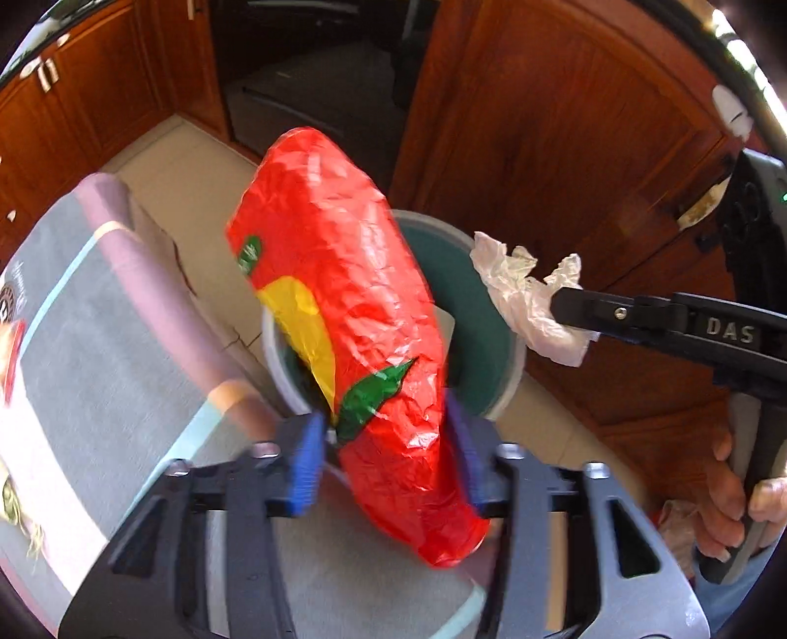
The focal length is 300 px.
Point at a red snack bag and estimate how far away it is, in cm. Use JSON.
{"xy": [320, 249], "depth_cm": 10.0}
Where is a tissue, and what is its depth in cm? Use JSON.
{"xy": [523, 300], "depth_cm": 14.0}
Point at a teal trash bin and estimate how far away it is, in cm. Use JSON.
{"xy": [485, 353], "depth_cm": 30.1}
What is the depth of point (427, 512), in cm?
9.6
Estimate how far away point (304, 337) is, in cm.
10.7
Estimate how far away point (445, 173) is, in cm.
38.5
